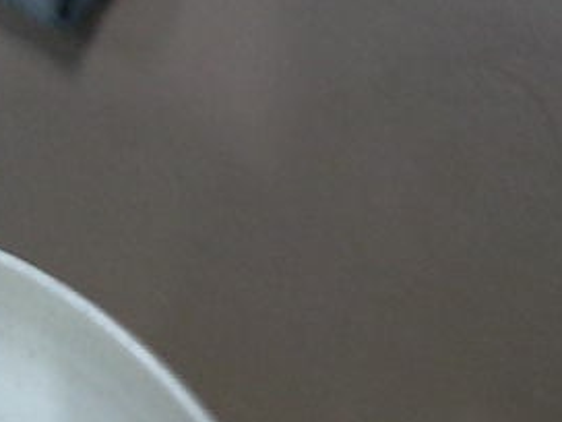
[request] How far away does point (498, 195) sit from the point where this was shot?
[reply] 23.7 cm.
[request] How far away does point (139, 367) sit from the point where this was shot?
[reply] 16.6 cm.
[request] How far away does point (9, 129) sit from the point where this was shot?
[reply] 28.4 cm.
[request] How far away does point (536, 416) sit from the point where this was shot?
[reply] 22.9 cm.
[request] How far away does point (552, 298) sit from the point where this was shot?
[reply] 23.0 cm.
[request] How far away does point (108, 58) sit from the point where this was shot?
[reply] 27.5 cm.
